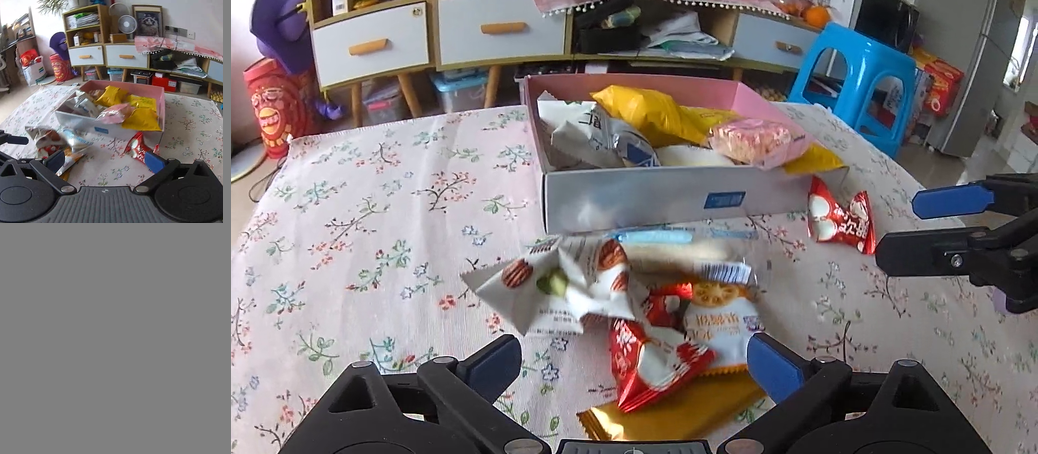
Quick one: depth of the spot at (102, 145)? 0.258 m
The spot at (189, 155) nearer to the lens than the spot at (191, 133)? Answer yes or no. yes
Let me know the depth of the spot at (146, 110). 0.272 m
what is distance of the spot at (86, 33) to the camera 1.124 m
camera to the spot at (17, 75) distance pls 1.703 m
